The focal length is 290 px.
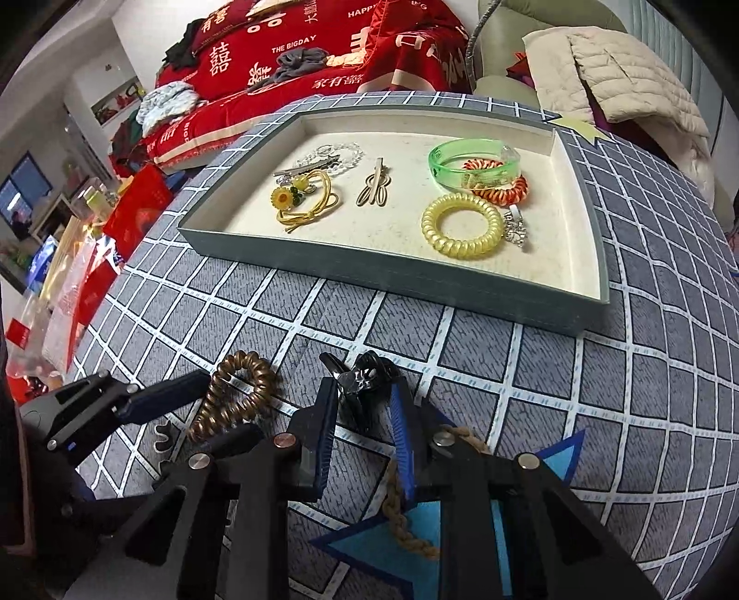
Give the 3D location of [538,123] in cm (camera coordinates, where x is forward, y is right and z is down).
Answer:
(18.6, 17.0, -18.5)

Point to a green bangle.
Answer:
(475, 164)

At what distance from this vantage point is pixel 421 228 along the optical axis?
0.170 meters

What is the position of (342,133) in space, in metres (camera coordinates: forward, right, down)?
(0.281, -0.022, -0.212)

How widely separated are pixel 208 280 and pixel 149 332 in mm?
70

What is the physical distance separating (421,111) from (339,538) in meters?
0.344

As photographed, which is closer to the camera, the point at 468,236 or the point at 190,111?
the point at 468,236

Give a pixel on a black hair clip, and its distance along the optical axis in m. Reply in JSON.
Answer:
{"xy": [363, 383], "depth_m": 0.119}

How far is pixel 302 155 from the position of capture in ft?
0.877

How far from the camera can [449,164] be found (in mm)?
211

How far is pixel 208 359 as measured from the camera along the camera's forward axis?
16.2 cm

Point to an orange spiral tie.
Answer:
[500, 194]

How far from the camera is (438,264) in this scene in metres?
0.121

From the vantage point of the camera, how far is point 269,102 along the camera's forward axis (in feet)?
2.990

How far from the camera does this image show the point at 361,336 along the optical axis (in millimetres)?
150

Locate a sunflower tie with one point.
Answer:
[300, 198]

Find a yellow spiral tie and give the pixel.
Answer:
[462,226]

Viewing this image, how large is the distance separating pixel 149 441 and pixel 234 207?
21.4 cm

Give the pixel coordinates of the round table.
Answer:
(647,369)

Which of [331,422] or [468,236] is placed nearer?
[331,422]

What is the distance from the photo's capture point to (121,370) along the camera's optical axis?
0.174 metres

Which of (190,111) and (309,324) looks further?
(190,111)

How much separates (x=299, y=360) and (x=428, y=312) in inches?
2.90
